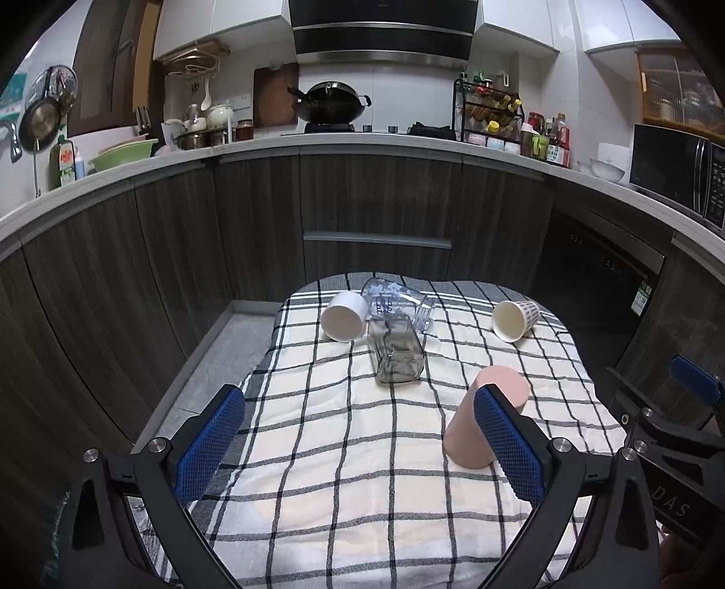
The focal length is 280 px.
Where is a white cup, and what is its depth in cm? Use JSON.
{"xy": [344, 315], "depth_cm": 43.1}
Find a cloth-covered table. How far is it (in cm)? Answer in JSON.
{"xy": [317, 521], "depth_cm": 21.4}
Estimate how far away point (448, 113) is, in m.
1.224
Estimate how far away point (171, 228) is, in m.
0.772
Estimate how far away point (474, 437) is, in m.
0.243
